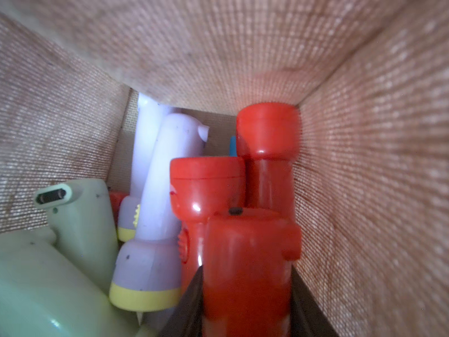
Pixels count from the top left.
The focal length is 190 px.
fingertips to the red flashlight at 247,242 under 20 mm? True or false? False.
